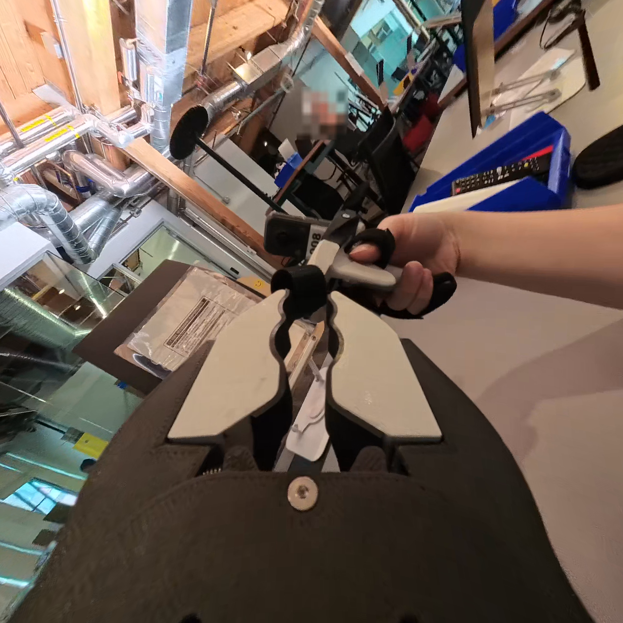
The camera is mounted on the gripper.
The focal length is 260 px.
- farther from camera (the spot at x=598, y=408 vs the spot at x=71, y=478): the spot at x=71, y=478
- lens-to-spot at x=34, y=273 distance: 2.833 m
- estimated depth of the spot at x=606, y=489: 0.223 m
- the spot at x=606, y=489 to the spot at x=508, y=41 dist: 1.980 m
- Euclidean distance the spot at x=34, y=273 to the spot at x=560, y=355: 4.175 m
